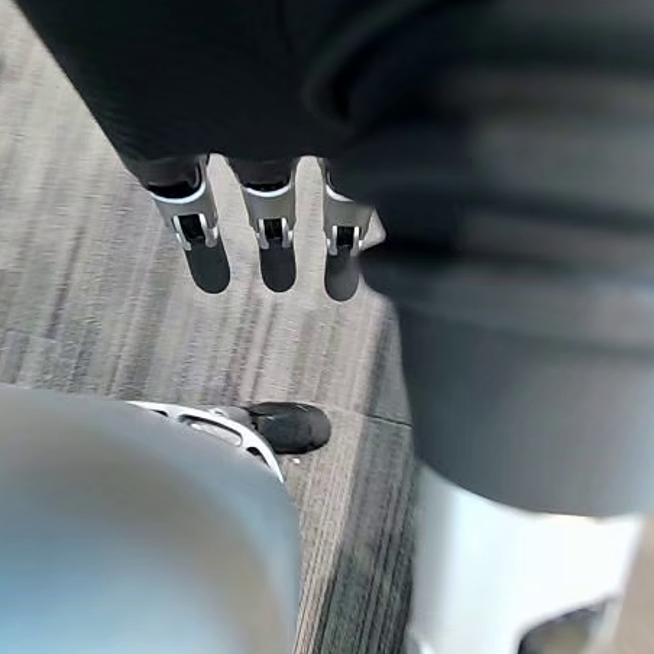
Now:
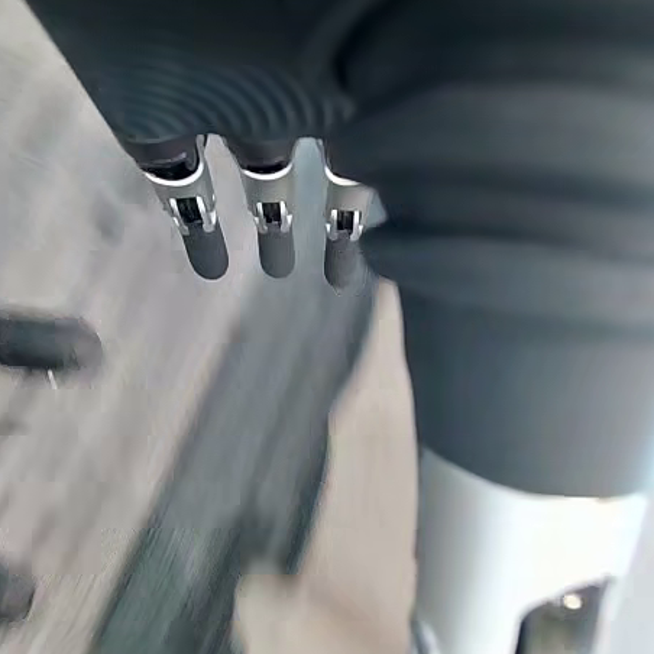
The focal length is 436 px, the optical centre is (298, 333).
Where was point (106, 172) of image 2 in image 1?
hidden
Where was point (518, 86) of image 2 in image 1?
on the gripper
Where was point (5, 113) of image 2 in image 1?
[114, 195]
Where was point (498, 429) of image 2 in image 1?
on the gripper
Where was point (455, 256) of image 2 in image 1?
on the gripper
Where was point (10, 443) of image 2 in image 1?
hidden
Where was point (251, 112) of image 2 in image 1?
on the gripper
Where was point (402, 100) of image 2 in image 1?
on the gripper
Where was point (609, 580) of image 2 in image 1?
on the gripper
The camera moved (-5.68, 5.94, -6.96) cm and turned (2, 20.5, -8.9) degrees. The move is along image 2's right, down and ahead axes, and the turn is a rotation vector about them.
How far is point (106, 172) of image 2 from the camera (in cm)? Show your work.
Match in image 1: hidden, so can't triangulate
Estimated depth ≈ 67.7 cm
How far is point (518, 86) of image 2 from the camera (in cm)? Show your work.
Match in image 1: it moves with the camera, so can't triangulate
Estimated depth ≈ 4.7 cm
